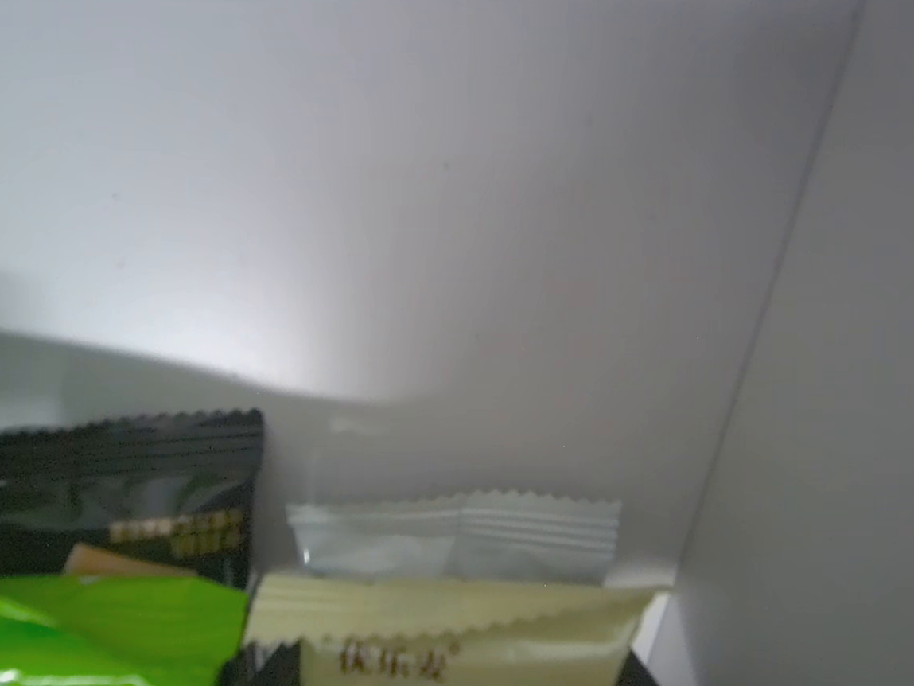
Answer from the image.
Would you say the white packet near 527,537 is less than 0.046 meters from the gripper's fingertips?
yes
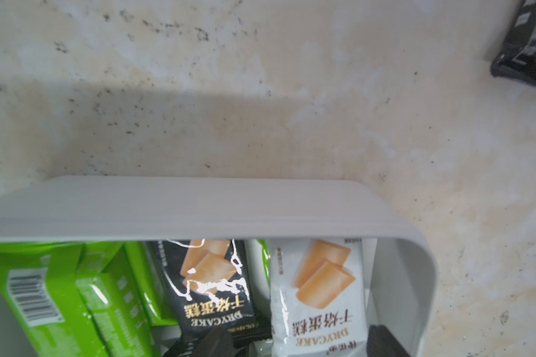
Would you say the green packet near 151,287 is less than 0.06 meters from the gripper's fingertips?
no
